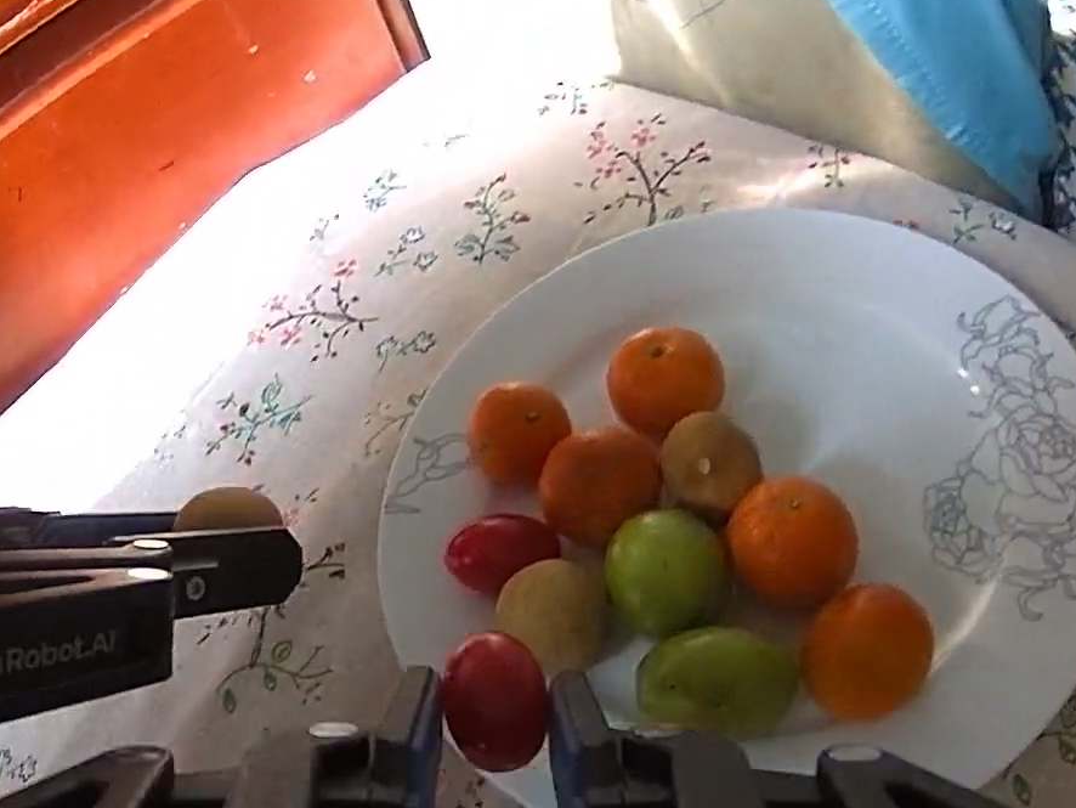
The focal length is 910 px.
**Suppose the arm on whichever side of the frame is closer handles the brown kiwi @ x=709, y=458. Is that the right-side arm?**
yes

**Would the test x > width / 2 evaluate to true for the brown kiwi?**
yes

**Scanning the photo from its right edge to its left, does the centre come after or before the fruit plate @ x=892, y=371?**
after

